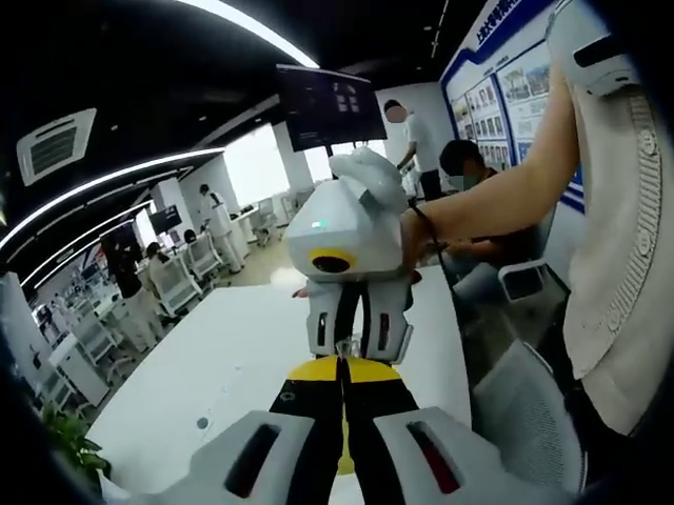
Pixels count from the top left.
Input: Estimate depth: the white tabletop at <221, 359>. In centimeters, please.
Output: 59.4 cm or so.
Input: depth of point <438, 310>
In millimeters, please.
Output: Around 570 mm.
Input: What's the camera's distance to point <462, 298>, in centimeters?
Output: Maybe 97.0 cm.
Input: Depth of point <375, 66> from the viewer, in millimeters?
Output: Close to 2673 mm.
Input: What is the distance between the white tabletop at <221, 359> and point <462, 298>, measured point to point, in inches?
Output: Just about 42.0 in.
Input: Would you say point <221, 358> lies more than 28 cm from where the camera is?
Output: Yes.
